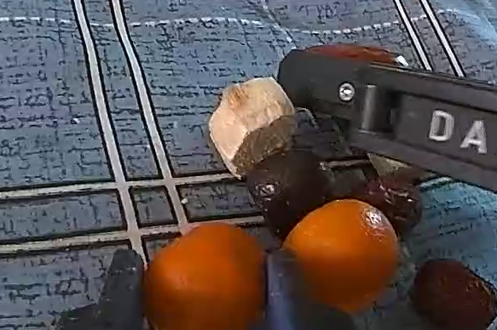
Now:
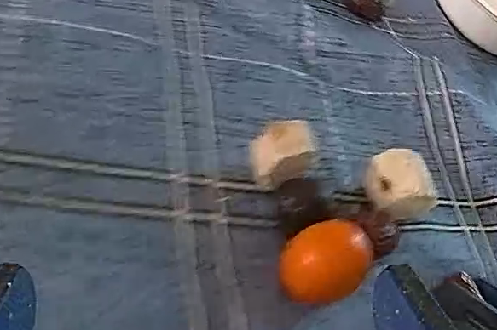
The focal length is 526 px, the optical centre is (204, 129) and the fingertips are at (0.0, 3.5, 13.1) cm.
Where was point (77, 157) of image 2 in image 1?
out of view
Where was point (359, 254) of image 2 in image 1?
[377, 238]
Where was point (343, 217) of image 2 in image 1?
[344, 192]
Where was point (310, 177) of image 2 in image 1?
[292, 148]
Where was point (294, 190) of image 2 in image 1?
[275, 170]
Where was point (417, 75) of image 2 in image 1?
[395, 0]
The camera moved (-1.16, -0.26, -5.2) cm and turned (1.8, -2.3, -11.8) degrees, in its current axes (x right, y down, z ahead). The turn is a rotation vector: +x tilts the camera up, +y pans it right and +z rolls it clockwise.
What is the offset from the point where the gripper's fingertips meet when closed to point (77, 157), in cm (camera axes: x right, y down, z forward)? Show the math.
Match in image 1: out of view, so can't triangulate
Depth ≈ 19.0 cm
Right of the camera = (x - centre x) * depth / focal length = (77 - 204) * 19.0 / 526 = -4.6 cm
Down from the camera = (y - centre y) * depth / focal length = (157 - 129) * 19.0 / 526 = 1.0 cm
Offset = (right, down, depth) - fingertips = (-4.6, 1.0, 19.0) - (0.0, 3.5, 13.1) = (-4.6, -2.5, 5.9) cm
If I closed now, would that point be between the fingertips? no
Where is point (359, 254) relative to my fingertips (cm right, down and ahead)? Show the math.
Match in image 1: (377, 238)
Lens distortion: large, but it has little effect on this depth
Corrected for the turn = (377, 238) rotated by (-1.8, 2.3, 11.8) degrees = (374, 293)
Shift in y = 293 - 254 = 39 px
Pixels from centre = 293 - 129 = 164 px
Depth = (focal length * move down - pixels from centre * move ahead) / shift = (526 * (-0.26) - 164 * (-5.2)) / 39 = (-136.76 - (-852.8)) / 39 = 716.04 / 39 = 18.4 cm
Right of the camera ≈ 5.7 cm
Down from the camera ≈ 4.6 cm
Offset = (right, down, depth) - fingertips = (5.7, 4.6, 18.4) - (0.0, 3.5, 13.1) = (5.7, 1.1, 5.3) cm
If I closed now, would that point be between the fingertips? no
